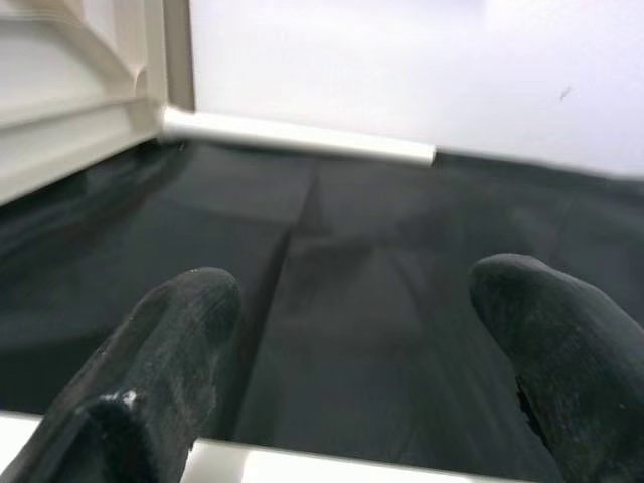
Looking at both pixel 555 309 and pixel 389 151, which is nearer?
pixel 555 309

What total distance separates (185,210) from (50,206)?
103mm

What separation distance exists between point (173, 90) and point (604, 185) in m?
0.607

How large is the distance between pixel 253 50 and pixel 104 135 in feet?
0.863

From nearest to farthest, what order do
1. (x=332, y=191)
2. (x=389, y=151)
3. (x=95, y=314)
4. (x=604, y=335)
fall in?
(x=604, y=335) → (x=95, y=314) → (x=332, y=191) → (x=389, y=151)

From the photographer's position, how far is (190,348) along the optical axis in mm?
70

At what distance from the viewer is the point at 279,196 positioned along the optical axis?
1.293 ft

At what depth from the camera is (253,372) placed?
0.566ft

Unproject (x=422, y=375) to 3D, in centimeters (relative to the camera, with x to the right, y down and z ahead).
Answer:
(4.4, 6.2, 17.8)

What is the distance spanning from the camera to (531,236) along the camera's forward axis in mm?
349

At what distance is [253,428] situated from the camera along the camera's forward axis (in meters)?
0.145

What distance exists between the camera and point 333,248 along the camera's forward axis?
0.972 ft

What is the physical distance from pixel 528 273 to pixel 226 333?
2.60 inches

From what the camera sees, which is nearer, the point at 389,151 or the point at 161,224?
the point at 161,224

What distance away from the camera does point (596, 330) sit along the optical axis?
0.215ft

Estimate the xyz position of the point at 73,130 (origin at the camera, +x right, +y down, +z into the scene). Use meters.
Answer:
(-0.231, -0.097, 0.378)

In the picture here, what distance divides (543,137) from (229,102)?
473mm

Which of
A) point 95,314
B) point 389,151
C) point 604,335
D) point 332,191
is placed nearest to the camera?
point 604,335

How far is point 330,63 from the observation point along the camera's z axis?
58.6 cm

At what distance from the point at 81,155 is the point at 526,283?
42.1 centimetres

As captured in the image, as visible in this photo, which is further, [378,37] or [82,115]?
[378,37]

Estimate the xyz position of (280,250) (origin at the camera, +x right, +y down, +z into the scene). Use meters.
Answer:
(-0.029, 0.011, 0.285)

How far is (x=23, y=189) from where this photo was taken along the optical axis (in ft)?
1.057
